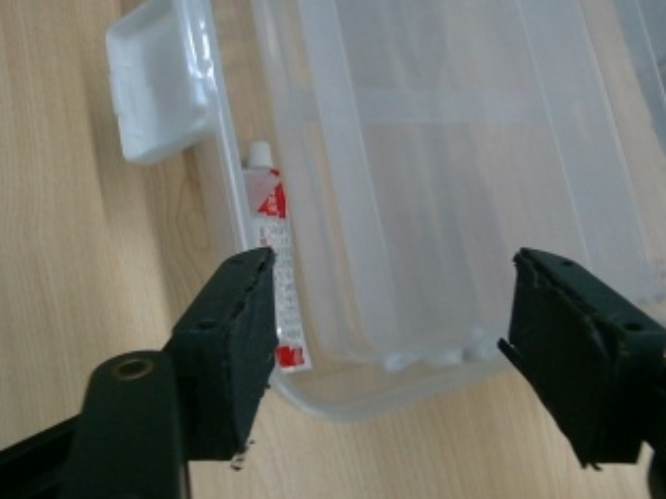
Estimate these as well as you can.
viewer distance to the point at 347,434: 271 mm
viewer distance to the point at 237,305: 80 mm
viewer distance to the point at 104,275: 243 mm
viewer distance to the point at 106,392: 64 mm
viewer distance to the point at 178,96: 196 mm
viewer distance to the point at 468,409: 306 mm
